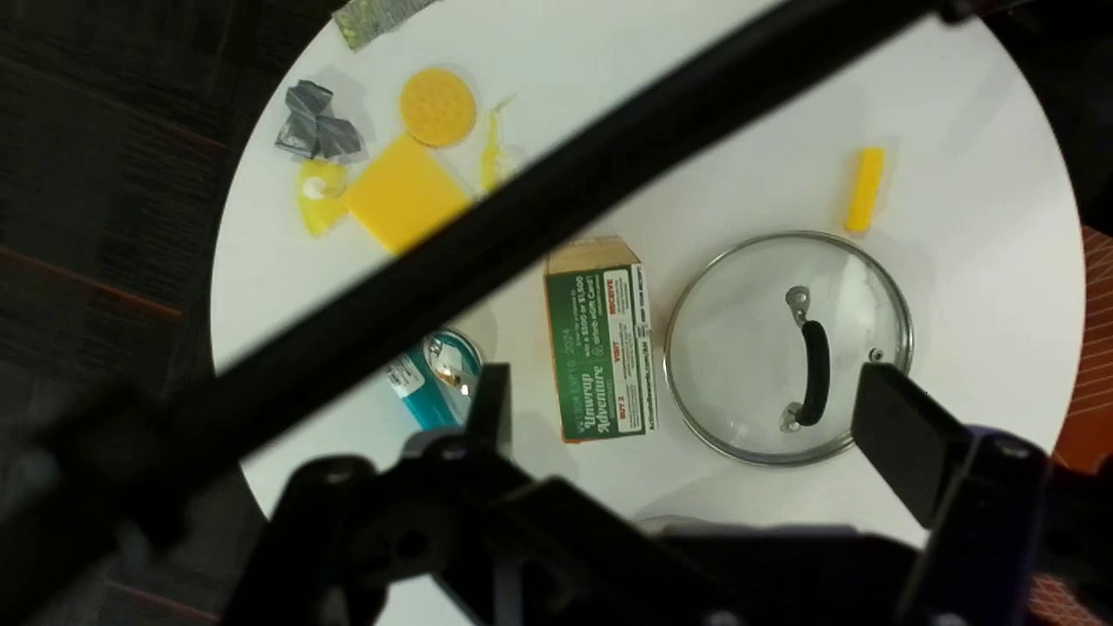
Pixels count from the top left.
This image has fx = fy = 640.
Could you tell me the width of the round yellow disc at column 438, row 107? Best guess: 4.8 cm.
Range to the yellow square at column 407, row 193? Roughly 41.9 cm.
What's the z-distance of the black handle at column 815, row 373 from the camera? I'd say 37.9 cm.
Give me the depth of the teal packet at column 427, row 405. Its depth is about 42.9 cm.
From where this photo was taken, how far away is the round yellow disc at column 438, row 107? Its depth is about 40.6 cm.
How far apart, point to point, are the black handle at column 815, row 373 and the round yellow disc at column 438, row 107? Looks like 28.4 cm.
